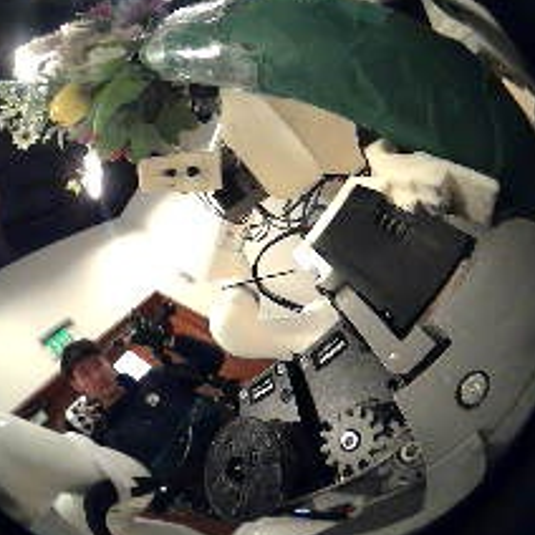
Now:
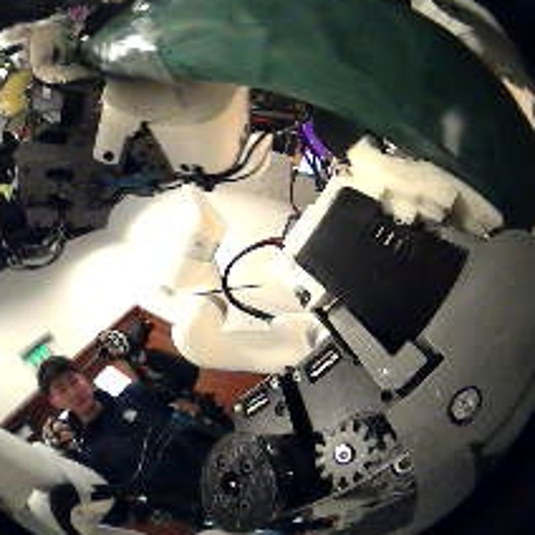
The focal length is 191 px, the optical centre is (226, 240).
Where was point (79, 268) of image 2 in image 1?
[100, 256]
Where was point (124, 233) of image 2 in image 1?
[145, 222]
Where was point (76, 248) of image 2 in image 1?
[96, 236]
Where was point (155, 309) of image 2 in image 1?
[175, 294]
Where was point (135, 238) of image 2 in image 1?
[154, 227]
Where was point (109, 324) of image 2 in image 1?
[130, 309]
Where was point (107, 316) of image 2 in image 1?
[128, 301]
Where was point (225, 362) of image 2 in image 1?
[258, 349]
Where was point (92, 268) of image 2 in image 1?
[113, 255]
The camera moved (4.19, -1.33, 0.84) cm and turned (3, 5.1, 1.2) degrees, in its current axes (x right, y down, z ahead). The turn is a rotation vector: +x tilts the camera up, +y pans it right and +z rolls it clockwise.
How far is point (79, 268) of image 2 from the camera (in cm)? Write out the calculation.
Match in image 1: (100, 256)
Lens distortion: too large to triangulate
Depth: about 188.1 cm
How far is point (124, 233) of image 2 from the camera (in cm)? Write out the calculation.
Match in image 1: (145, 222)
Lens distortion: too large to triangulate
Depth: about 270.2 cm
